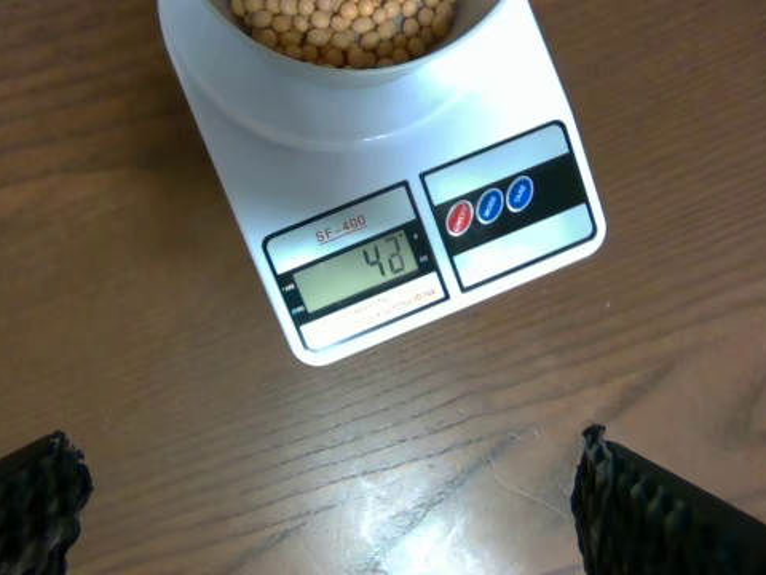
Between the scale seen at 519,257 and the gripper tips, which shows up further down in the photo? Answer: The gripper tips.
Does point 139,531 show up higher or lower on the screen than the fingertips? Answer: Lower.
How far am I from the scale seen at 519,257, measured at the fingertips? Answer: 16.5cm.
